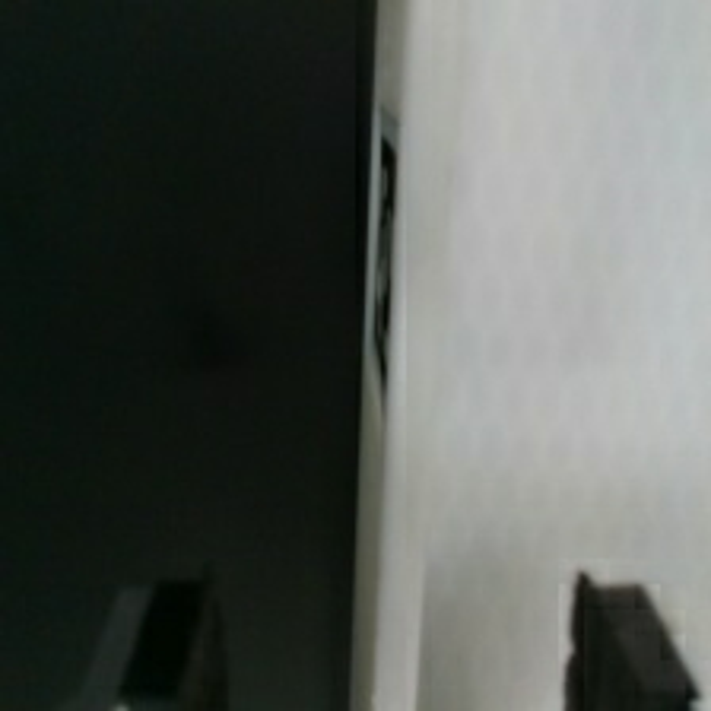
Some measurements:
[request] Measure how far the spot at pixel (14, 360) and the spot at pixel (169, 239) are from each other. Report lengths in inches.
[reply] 1.3
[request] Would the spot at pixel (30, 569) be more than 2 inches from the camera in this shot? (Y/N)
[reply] Y
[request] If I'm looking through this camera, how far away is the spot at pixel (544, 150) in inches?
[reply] 3.5
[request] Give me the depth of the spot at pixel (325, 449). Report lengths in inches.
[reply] 4.0
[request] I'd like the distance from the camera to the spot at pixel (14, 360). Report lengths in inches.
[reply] 3.6
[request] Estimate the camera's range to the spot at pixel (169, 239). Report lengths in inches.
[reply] 3.6
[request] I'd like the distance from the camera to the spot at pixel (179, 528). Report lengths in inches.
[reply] 4.0
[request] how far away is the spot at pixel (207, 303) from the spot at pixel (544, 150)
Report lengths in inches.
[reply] 2.5
